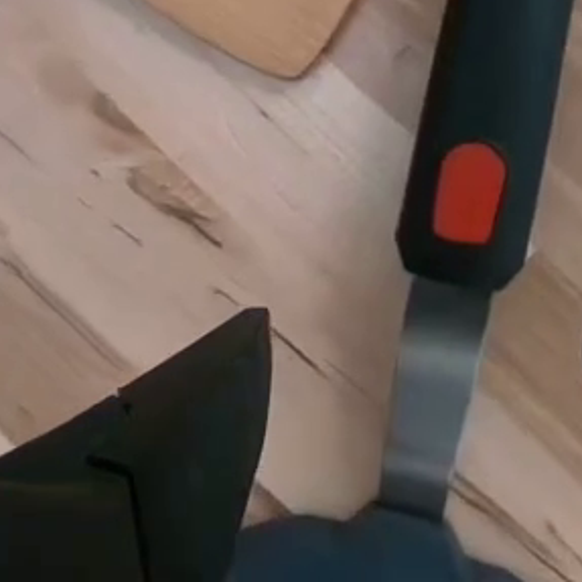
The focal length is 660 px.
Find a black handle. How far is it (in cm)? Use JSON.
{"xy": [497, 63], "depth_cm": 13.0}
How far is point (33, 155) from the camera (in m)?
0.169
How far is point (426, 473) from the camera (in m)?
0.151
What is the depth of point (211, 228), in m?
0.161
